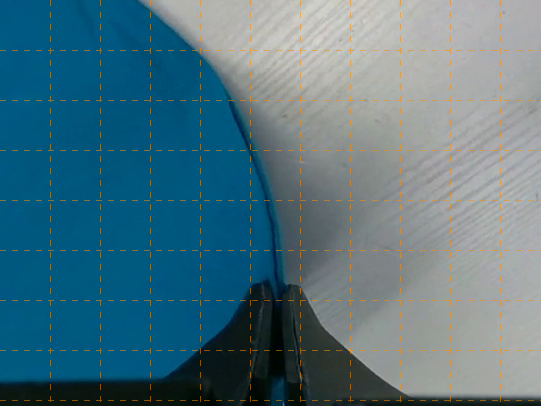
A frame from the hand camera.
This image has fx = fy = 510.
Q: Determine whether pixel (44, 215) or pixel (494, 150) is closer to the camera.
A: Pixel (494, 150).
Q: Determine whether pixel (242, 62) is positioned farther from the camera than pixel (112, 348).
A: No.
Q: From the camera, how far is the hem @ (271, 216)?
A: 220 millimeters.
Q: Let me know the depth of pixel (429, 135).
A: 202 millimeters.
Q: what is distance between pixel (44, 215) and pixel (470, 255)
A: 193 millimeters.
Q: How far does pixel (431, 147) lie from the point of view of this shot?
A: 202 millimeters.
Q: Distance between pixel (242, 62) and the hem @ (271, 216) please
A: 65 millimeters.
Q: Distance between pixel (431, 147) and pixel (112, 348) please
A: 177 millimeters.
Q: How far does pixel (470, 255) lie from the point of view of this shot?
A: 208 millimeters.
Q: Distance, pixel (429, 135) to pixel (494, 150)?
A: 26 millimeters.
